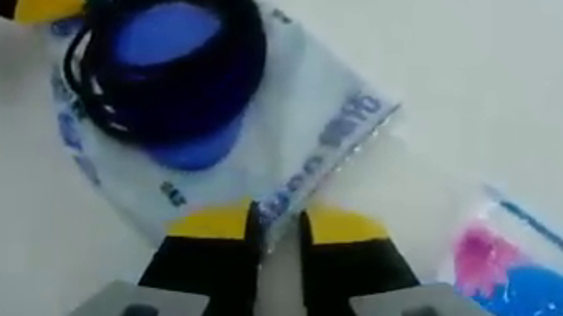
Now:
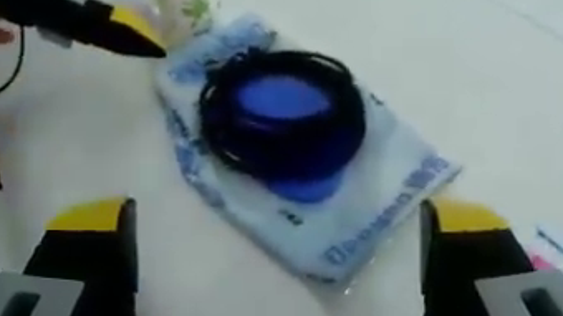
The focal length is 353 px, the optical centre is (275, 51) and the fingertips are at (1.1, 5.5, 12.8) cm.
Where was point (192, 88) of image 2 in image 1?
[67, 41]
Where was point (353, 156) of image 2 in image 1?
[252, 98]
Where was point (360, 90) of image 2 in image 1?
[258, 5]
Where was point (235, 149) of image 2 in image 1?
[110, 111]
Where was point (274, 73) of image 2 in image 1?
[157, 2]
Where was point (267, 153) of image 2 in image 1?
[143, 110]
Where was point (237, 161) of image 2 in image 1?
[112, 126]
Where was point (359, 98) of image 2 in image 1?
[258, 18]
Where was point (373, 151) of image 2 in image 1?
[279, 89]
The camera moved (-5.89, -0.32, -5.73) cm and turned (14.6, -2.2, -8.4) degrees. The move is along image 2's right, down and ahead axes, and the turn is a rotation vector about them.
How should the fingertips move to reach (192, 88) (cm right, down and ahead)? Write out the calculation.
Same point in image 1: (67, 41)
Lens distortion: too large to triangulate
Depth ≈ 25.9 cm
Right of the camera = (x − centre x) × depth ÷ focal length = (192 − 275) × 25.9 ÷ 353 = -6.1 cm
Down from the camera = (y − centre y) × depth ÷ focal length = (88 − 51) × 25.9 ÷ 353 = 2.7 cm
Offset = (right, down, depth) − fingertips = (-6.1, 2.7, 25.9) − (1.1, 5.5, 12.8) = (-7.2, -2.8, 13.1) cm
Would closing now pinch that exact spot? no
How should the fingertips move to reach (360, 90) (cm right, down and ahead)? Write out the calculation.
Same point in image 1: (258, 5)
Lens distortion: small
Corrected for the turn = (258, 5) rotated by (-14.6, 2.2, 8.4) degrees = (272, 94)
Disparity in x = 272 − 360 = -88 px
Pixels from centre = 272 − 275 = -3 px
Depth = (focal length × move right − pixels from centre × move ahead) ÷ disparity = (353 × (-5.89) − (-3) × (-5.73)) ÷ (-88) = (-2079.17 − 17.19) ÷ (-88) = -2096.36 ÷ (-88) = 23.8 cm
Right of the camera ≈ 5.9 cm
Down from the camera ≈ 2.7 cm
Offset = (right, down, depth) − fingertips = (5.9, 2.7, 23.8) − (1.1, 5.5, 12.8) = (4.8, -2.8, 11.0) cm
Would closing now pinch that exact spot? no
